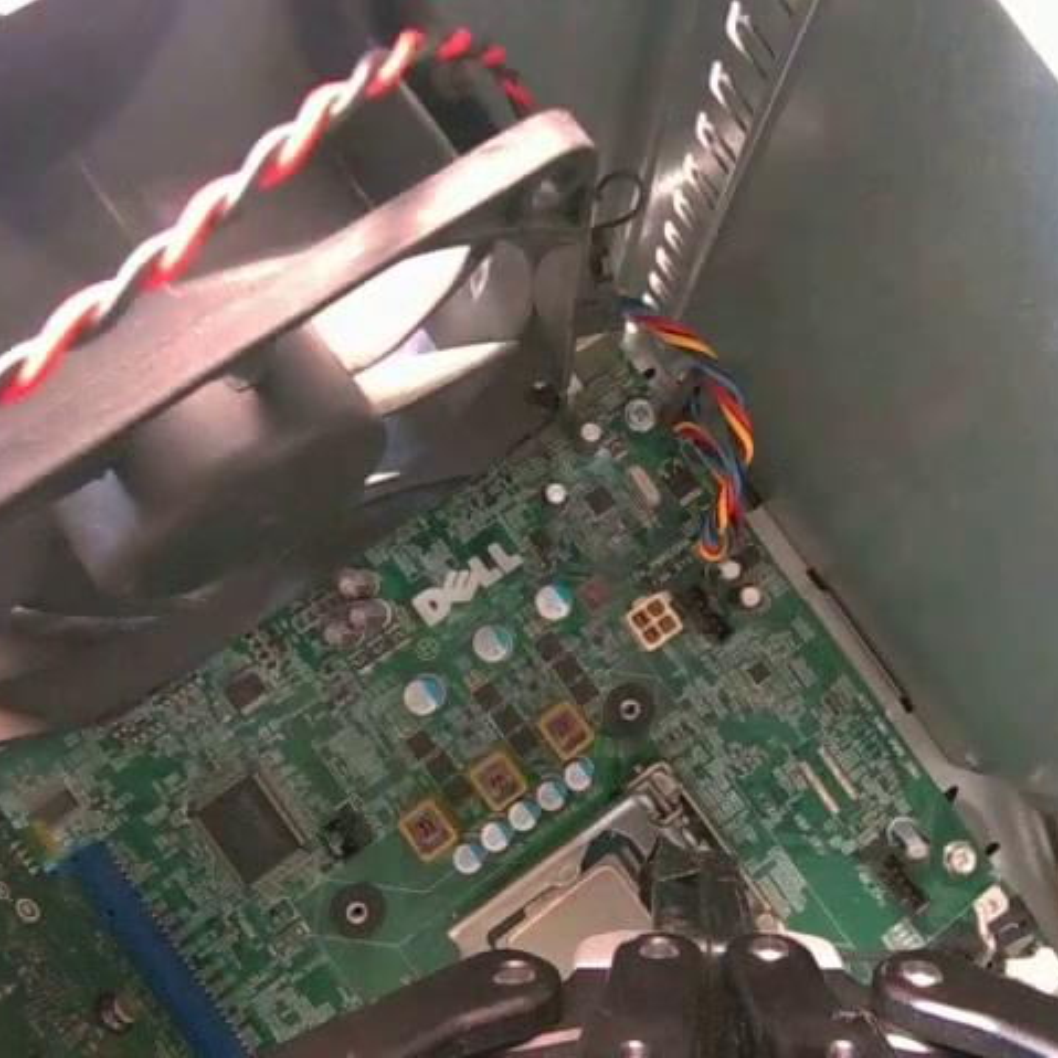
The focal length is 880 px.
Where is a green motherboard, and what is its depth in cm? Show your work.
Pixel: (316, 802)
Edges: (213, 1001), (816, 616)
Span in the image = √((816 − 213)² + (1001 − 616)²) = 715 px
Physical span ≈ 16.2 cm
Distance from the camera = focal length × physical span ÷ span in the image = 880 × 16.2 ÷ 715 = 19.9 cm
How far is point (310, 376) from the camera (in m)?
0.100
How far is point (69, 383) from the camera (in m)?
0.061
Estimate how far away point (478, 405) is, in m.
0.145
